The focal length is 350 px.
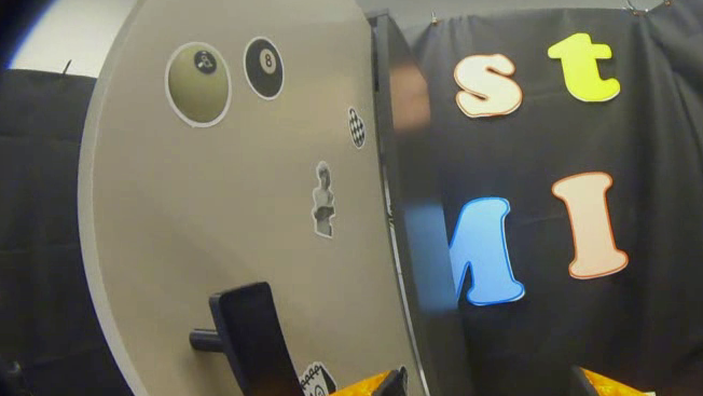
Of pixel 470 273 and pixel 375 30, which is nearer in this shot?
pixel 375 30

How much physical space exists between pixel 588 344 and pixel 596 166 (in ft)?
1.805

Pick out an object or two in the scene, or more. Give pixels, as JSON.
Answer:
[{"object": "cabinet door", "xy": [245, 202]}]

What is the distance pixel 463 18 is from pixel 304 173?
1032 mm

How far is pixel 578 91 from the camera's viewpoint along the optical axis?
78.2cm

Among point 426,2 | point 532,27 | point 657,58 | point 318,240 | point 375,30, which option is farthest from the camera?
point 426,2

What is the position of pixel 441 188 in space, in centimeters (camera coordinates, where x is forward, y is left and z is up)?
(86.0, -22.9, 2.9)

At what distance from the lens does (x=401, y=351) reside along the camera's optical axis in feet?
1.117

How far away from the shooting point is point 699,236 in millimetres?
501

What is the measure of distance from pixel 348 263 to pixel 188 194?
16.7cm

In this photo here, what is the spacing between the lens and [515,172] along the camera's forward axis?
0.807 metres

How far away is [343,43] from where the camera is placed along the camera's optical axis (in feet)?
1.132

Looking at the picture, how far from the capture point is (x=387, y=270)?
1.192ft

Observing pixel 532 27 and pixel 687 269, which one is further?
pixel 532 27

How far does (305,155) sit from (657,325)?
0.935 m

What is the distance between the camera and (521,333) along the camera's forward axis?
72.9 cm

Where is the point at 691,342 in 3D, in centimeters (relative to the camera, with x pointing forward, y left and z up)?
(47.1, -81.9, -41.8)

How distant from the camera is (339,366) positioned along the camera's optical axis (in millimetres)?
221
